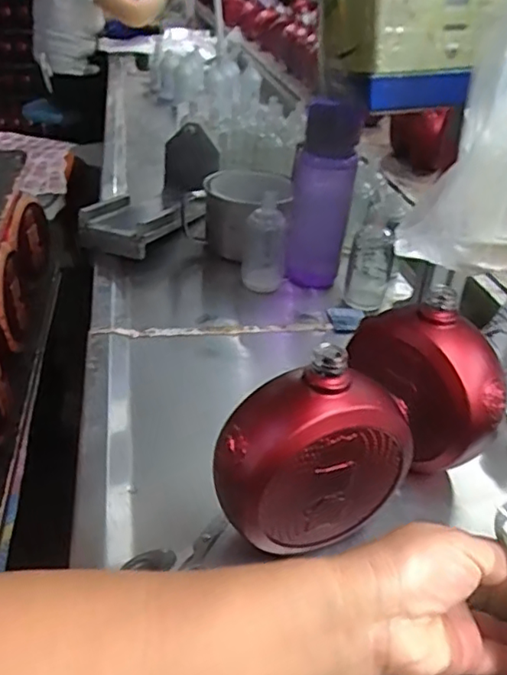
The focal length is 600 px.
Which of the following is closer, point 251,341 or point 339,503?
point 339,503

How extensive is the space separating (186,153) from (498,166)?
0.64 meters

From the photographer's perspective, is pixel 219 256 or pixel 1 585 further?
pixel 219 256

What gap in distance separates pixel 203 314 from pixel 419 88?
0.35 m

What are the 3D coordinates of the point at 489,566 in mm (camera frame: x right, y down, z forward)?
(119, 115, 301)

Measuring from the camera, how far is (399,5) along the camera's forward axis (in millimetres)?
477

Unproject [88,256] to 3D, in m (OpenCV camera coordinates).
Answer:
(-0.227, -0.112, 0.819)

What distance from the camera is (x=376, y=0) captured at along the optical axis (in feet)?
1.54

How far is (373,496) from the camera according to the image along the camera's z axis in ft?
1.39

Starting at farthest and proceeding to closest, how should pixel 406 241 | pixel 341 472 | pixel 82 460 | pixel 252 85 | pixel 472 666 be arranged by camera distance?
pixel 252 85 > pixel 82 460 > pixel 406 241 > pixel 341 472 > pixel 472 666

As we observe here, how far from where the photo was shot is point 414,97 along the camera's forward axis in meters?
0.52

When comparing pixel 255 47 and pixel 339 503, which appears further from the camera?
pixel 255 47

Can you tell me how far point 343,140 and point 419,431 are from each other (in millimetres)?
363

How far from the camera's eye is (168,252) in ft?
2.82

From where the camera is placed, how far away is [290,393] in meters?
0.39

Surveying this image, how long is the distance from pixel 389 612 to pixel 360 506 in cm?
14.7

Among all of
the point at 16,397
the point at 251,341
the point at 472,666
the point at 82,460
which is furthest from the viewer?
the point at 251,341

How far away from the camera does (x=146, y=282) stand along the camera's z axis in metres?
0.79

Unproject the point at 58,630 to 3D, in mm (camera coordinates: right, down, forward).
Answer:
(-81, 122, 246)

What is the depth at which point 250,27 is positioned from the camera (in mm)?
2293

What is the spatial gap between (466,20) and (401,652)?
18.41 inches

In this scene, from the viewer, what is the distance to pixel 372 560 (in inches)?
11.36
